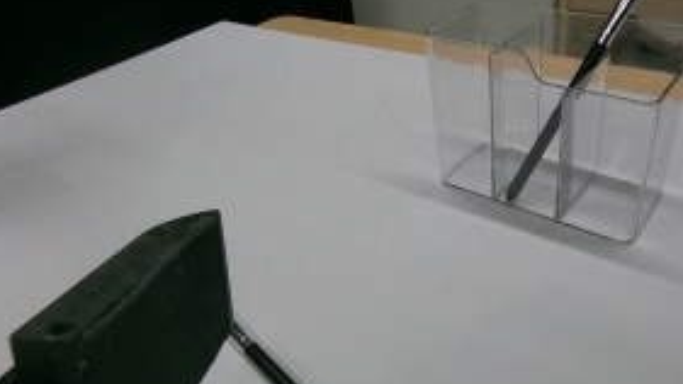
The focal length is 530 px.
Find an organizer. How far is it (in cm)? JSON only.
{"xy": [506, 49], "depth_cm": 25.9}
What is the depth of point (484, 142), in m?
0.301
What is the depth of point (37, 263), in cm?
31.8
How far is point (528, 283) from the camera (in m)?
0.267
